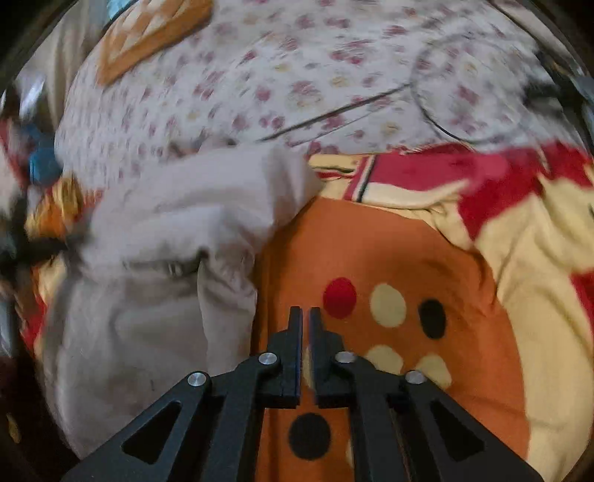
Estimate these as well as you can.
### How far is the spotted orange blanket at (390,259) away from the white floral bedsheet at (297,74)? Report lengths in centimeters. Leave out the unit.
30.9

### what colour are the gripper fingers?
black

### Pixel (302,57) is how far from the camera? Report lengths in centimeters. Leave out the unit.
26.5

### The white floral bedsheet at (297,74) — depth? Report lengths in centimeters. Leave out the unit.
27.4

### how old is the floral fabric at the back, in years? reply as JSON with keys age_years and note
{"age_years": null, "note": "can't tell the fabric's age from a photo"}

### How far is the spotted orange blanket at (390,259) from me, looking through this camera? Report lengths in centimeters. Leave out the unit.
17.8

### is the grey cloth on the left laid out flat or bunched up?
bunched up

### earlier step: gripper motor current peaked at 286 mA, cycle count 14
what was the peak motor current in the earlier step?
The gripper motor current peaked at 286 mA.

